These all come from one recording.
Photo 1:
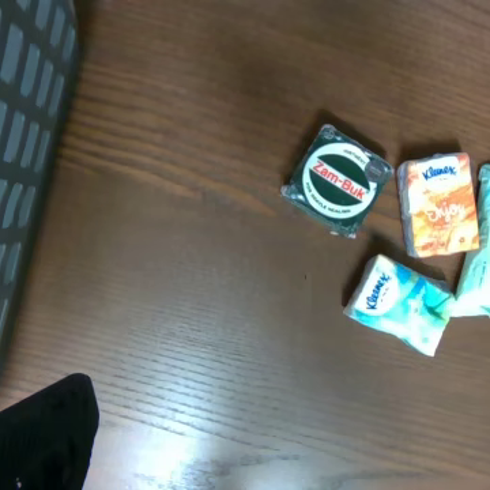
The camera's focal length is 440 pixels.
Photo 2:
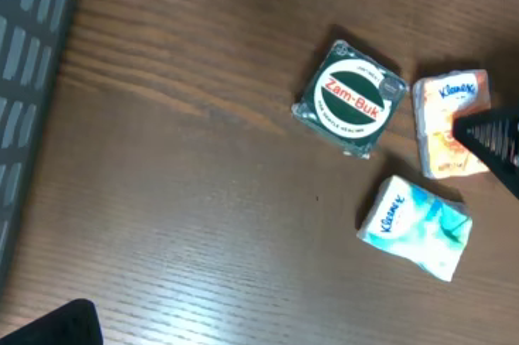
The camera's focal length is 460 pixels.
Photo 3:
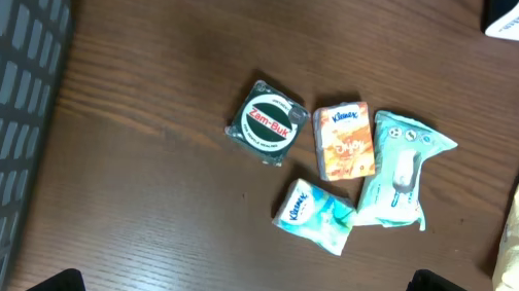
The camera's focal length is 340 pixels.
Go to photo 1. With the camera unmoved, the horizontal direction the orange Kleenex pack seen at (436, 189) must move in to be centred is left.
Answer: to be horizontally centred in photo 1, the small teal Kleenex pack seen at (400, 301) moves left.
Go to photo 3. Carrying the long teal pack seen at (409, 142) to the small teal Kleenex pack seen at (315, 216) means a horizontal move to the left in the frame.
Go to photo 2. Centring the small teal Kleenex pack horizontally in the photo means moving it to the left.
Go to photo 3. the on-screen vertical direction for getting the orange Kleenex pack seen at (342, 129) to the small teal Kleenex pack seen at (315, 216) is down
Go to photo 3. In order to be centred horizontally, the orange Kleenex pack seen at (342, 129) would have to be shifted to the left.
